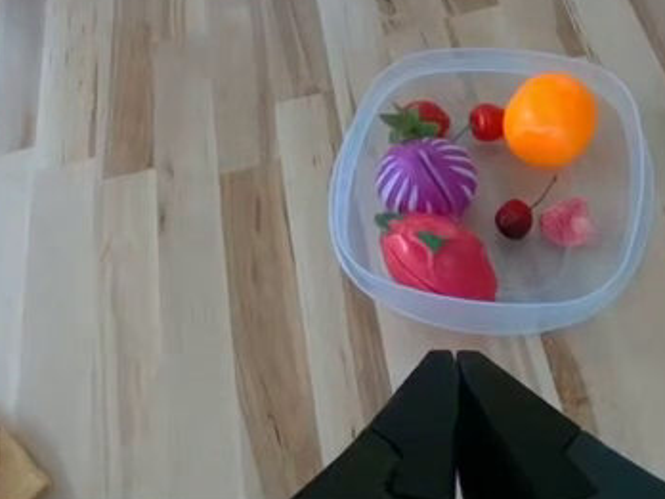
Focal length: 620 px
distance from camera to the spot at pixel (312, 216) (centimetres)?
40 cm

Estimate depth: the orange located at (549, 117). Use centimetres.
35 cm

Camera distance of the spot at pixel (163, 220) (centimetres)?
42 cm

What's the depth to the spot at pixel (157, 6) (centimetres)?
52 cm

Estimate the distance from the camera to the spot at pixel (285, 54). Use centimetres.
47 cm

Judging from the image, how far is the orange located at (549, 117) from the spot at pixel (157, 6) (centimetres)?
33 cm

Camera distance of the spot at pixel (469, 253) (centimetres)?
33 cm

